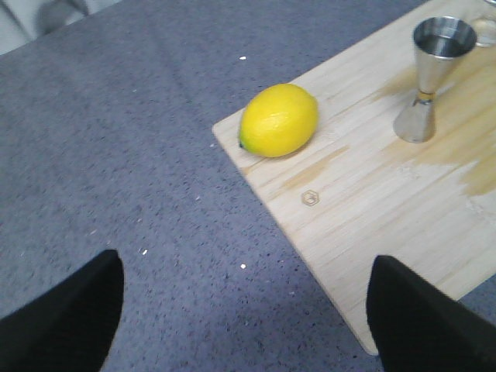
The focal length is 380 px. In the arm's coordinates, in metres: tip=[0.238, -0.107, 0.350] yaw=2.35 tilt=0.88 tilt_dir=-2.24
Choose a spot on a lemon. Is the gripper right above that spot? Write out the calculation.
Lemon: pixel (280, 119)
Where the gripper would land: (278, 350)
Gap right in the image ≈ 0.008 m
Gap up in the image ≈ 0.186 m
Image right, in the arm's axes = (cos(yaw), sin(yaw)) = (cos(2.35), sin(2.35)) = (-0.703, 0.711)
Image up, in the arm's axes = (-sin(yaw), cos(yaw)) = (-0.711, -0.703)
Move = gap right × image right + gap up × image up = 0.008 × (-0.703, 0.711) + 0.186 × (-0.711, -0.703) = (-0.138, -0.125) m
Goal = tip + move = (0.238, -0.107) + (-0.138, -0.125) = (0.100, -0.232) m
Distance to move = √((-0.138)² + (-0.125)²) = 0.186 m
Lined up (within 0.02 m)? 0.186 ≥ 0.02, so no
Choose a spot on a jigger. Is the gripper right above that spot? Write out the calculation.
Jigger: pixel (443, 39)
Where the gripper would land: (278, 350)
Gap right in the image ≈ 0.141 m
Gap up in the image ≈ 0.218 m
Image right, in the arm's axes = (cos(yaw), sin(yaw)) = (cos(2.35), sin(2.35)) = (-0.703, 0.711)
Image up, in the arm's axes = (-sin(yaw), cos(yaw)) = (-0.711, -0.703)
Move = gap right × image right + gap up × image up = 0.141 × (-0.703, 0.711) + 0.218 × (-0.711, -0.703) = (-0.254, -0.053) m
Goal = tip + move = (0.238, -0.107) + (-0.254, -0.053) = (-0.016, -0.160) m
Distance to move = √((-0.254)² + (-0.053)²) = 0.259 m
Lined up (within 0.02 m)? 0.259 ≥ 0.02, so no
